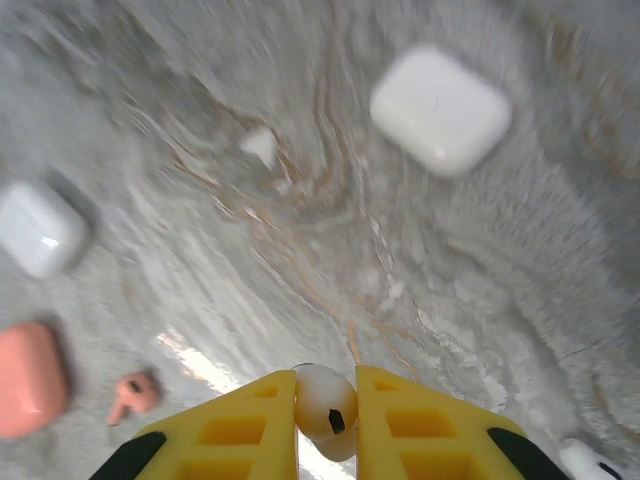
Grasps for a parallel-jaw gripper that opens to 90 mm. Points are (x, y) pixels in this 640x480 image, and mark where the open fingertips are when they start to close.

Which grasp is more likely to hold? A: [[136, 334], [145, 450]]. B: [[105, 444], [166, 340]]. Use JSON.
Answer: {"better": "A", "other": "slips"}

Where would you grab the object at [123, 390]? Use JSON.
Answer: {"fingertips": [[127, 330], [145, 457]]}

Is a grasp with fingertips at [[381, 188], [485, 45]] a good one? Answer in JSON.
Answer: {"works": true}

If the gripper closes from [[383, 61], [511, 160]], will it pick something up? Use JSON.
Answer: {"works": true}

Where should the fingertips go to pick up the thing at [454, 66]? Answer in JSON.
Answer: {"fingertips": [[387, 168], [482, 66]]}

